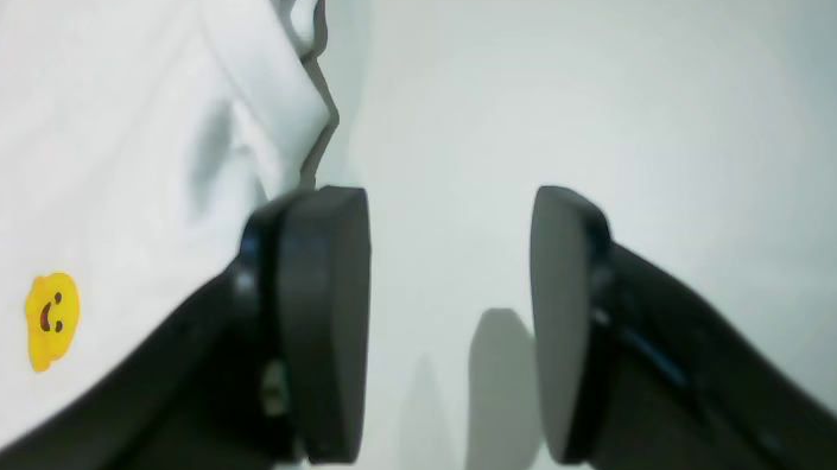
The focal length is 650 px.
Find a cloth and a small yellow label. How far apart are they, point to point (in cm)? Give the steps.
Cloth: pixel (25, 108), depth: about 23.8 cm
Small yellow label: pixel (51, 306), depth: about 22.7 cm
Gap in the image plane: about 7.4 cm
Depth gap = 23.8 - 22.7 = 1.1 cm
Total distance = sqrt(gap in the image plane^2 + depth gap^2) = sqrt(7.4^2 + 1.1^2) = 7.5 cm
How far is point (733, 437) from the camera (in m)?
0.062
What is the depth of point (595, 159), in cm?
18.5
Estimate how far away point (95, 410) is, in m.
0.067
